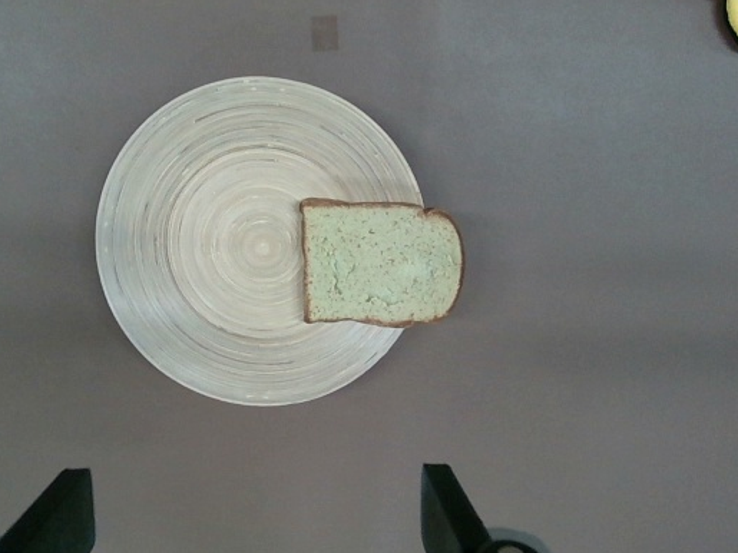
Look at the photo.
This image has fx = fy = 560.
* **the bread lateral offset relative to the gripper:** right 86 mm
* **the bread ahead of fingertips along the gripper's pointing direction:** 329 mm
